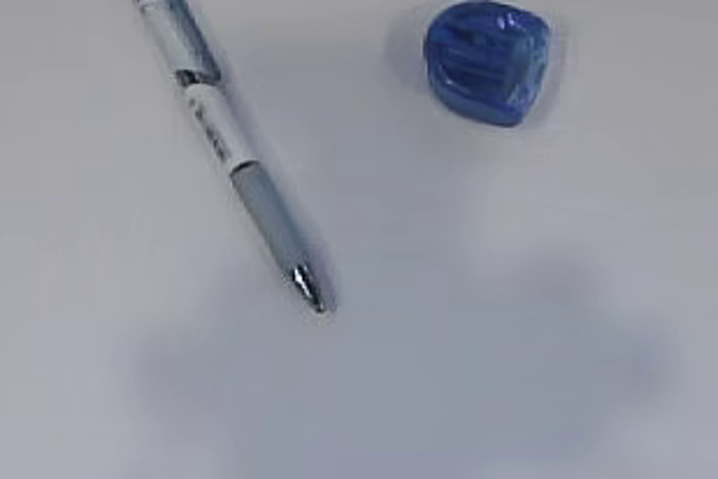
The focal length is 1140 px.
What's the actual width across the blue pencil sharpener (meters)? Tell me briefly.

Close to 0.041 meters.

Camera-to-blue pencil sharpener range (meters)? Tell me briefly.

Approximately 0.383 meters.

